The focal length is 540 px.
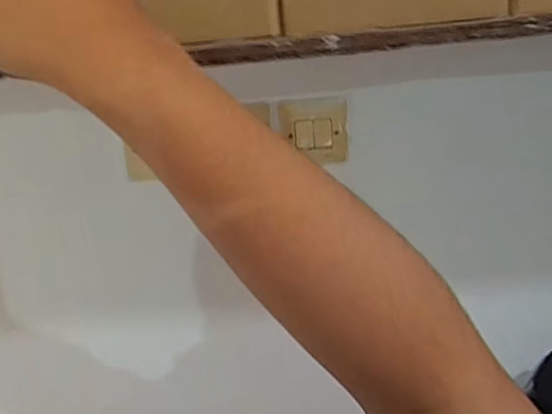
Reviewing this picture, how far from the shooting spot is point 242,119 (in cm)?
21.3

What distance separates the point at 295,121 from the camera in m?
0.61

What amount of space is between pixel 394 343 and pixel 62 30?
181 millimetres

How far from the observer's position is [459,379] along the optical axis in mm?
249

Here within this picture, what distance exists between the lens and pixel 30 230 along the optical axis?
676 millimetres

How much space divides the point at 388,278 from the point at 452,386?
2.16 inches

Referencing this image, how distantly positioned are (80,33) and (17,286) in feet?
1.94

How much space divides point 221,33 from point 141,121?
14.4 centimetres

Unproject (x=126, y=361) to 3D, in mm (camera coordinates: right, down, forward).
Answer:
(-201, 202, 756)

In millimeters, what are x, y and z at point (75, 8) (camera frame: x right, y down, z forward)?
(-66, -65, 171)

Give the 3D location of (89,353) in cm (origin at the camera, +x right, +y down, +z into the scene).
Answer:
(-24.7, 18.7, 74.0)

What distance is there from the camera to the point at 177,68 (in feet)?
0.65

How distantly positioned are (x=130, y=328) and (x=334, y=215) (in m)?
0.59

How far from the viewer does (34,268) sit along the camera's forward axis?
0.69 metres

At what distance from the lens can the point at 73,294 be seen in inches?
28.17

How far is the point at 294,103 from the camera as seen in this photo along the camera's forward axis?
60.3 cm

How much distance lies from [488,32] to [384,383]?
18.0cm

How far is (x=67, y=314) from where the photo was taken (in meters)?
0.72
